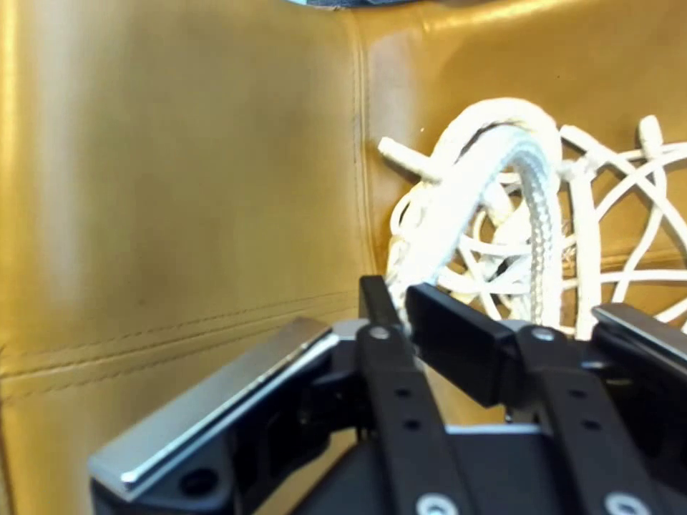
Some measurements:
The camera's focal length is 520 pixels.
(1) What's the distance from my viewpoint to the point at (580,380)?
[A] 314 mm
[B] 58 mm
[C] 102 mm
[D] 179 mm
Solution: [C]
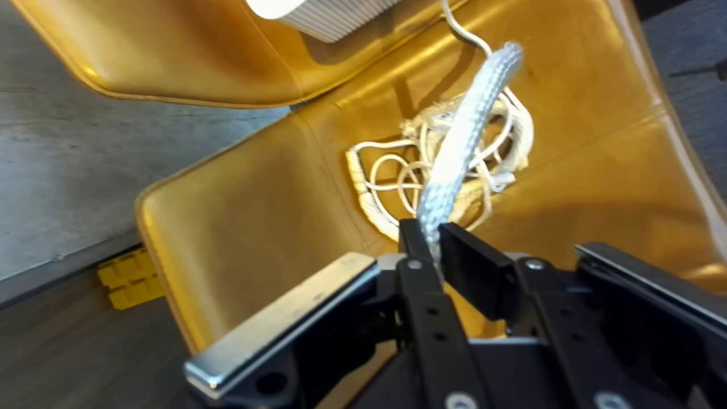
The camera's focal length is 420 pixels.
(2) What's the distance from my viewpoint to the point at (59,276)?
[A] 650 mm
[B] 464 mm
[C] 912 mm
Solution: [B]
